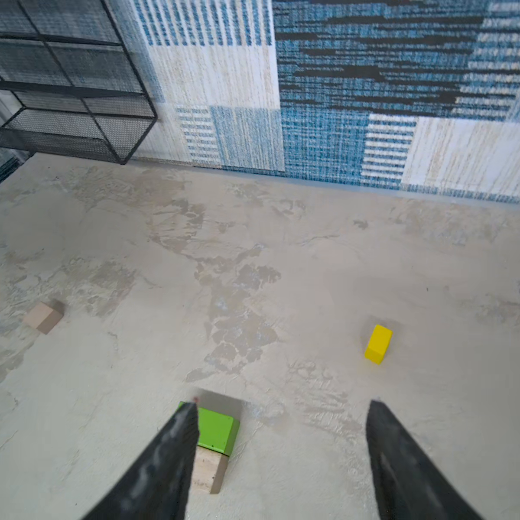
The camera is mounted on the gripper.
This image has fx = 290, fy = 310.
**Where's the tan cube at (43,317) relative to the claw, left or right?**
left

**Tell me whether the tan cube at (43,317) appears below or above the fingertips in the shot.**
above

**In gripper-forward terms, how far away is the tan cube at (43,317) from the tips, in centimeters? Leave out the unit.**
25.2

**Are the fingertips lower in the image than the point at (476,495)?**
no

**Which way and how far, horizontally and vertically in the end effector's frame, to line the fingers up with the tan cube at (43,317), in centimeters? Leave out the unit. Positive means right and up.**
(-31.1, -15.4)

